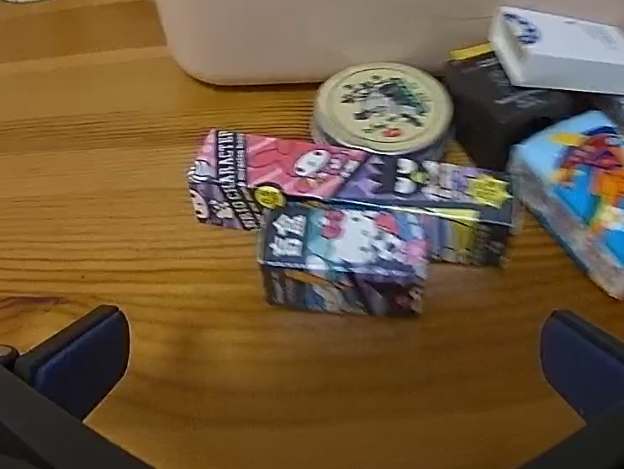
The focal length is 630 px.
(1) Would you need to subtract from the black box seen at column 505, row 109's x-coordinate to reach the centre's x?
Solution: yes
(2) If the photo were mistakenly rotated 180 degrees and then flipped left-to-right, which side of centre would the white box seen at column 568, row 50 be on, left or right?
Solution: right
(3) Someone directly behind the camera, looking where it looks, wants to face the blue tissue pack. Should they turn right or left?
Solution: right
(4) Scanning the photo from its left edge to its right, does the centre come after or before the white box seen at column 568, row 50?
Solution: before
